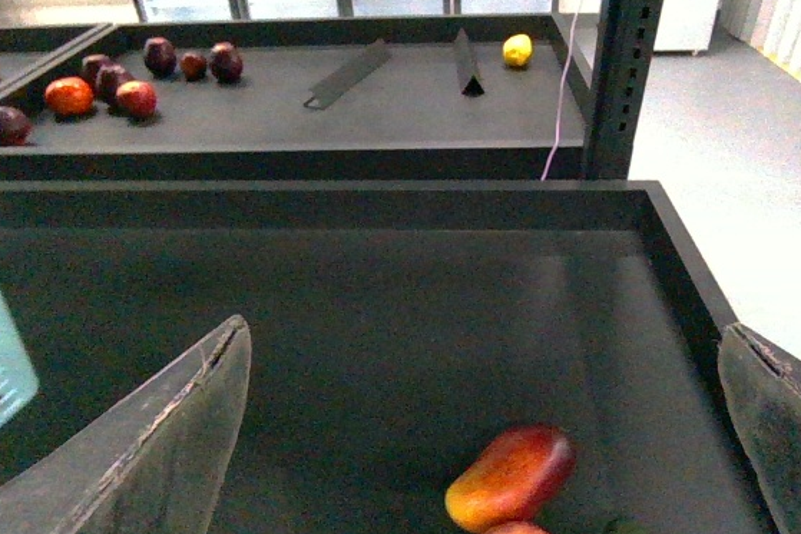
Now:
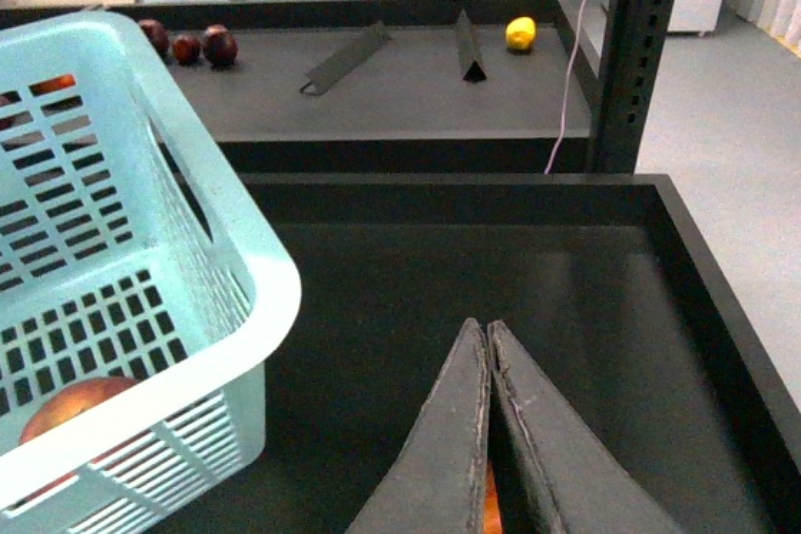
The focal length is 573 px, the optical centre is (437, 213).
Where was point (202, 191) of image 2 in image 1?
moved
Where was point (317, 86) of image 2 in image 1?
[320, 100]
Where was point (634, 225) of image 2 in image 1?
[626, 229]
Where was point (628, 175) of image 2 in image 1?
[620, 181]
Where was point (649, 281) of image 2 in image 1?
[641, 282]
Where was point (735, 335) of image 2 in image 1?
[722, 329]
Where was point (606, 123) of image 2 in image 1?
[599, 133]
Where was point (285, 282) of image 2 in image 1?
moved
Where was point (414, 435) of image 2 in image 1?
on the gripper
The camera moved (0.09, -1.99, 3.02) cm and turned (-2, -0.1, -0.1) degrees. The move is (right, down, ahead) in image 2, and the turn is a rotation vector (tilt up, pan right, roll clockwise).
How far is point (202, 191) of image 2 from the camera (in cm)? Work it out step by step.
Match in image 1: it moved, so can't triangulate
Estimated depth ≈ 27.2 cm
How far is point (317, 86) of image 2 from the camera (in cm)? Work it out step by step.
Match in image 1: (320, 100)
Lens distortion: small
Without the rotation = (320, 100) rotated by (2, 0.1, 0.1) degrees = (320, 79)
Shift in y = 79 - 86 = -7 px, too small to triangulate
Estimated depth ≈ 110.1 cm
